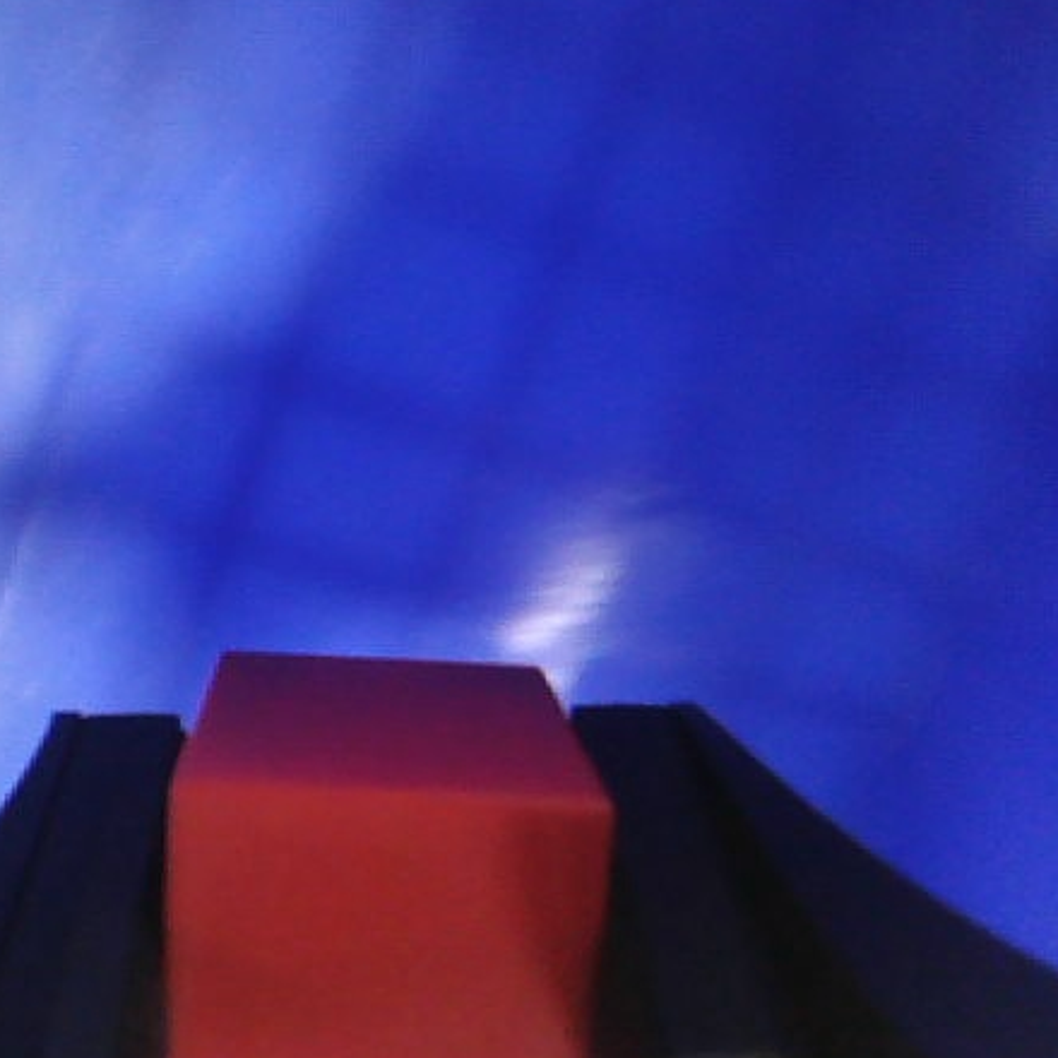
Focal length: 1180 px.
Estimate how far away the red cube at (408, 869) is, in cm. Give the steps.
Real size ≈ 3.3 cm
Edge pixels: (169, 869), (607, 869)
Size in the image = 607 − 169 = 438 px
Depth = focal length × real size / size in the image = 1180 × 3.3 / 438 = 8.9 cm
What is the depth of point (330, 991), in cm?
9.0
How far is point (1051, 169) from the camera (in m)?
0.21
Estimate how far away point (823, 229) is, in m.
0.20
